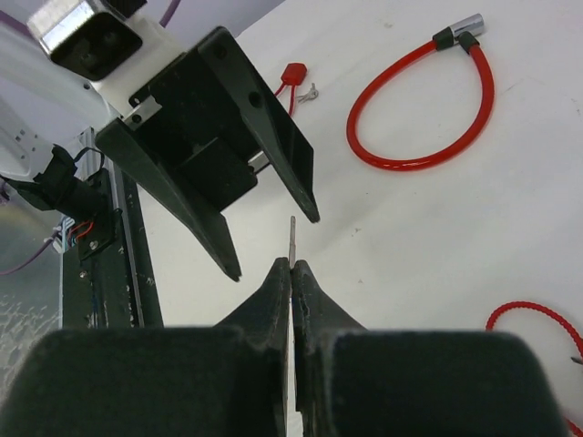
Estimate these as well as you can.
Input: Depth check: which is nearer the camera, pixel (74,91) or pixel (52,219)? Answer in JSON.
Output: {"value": "pixel (74,91)"}
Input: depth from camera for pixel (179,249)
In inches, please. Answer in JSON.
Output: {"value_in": 19.6}
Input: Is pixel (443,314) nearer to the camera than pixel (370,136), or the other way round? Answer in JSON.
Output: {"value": "pixel (443,314)"}
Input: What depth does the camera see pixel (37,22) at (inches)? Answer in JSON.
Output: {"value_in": 7.0}
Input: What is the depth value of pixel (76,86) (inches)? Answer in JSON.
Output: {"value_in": 11.9}
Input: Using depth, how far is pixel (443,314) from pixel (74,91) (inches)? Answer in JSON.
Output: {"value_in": 14.9}
